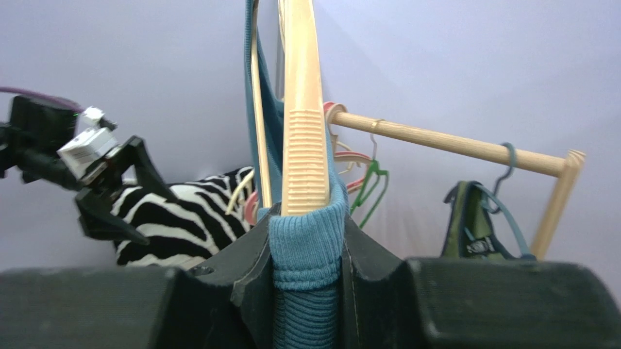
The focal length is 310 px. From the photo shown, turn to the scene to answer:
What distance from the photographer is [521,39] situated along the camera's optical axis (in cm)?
64.9

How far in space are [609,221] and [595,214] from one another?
0.02 m

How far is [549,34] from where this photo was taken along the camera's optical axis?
61.8cm

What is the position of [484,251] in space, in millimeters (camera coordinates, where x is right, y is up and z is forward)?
(283, -125, 508)

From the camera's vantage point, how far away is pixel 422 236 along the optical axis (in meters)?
0.90

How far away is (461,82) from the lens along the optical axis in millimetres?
744

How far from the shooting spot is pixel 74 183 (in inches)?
16.79

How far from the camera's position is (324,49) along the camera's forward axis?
1002 mm

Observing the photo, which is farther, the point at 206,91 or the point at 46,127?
the point at 206,91

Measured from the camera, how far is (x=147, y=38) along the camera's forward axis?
812 mm

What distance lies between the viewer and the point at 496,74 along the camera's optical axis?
69.1 centimetres

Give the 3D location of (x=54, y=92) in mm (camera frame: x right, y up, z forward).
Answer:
(-594, 189, 711)

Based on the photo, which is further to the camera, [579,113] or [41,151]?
[579,113]

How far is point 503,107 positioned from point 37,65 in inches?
40.80

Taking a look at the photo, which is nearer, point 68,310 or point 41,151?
point 68,310

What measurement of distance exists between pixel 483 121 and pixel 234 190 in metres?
0.73

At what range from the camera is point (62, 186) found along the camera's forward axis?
43.6 cm

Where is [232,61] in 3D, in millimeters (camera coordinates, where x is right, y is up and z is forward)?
(-251, 366, 1007)

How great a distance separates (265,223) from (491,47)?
2.527 feet

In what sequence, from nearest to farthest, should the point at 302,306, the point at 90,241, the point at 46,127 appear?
the point at 302,306, the point at 46,127, the point at 90,241

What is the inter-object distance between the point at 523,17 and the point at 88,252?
1207mm

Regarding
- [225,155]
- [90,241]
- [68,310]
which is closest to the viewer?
[68,310]

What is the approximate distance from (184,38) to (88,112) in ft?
1.87
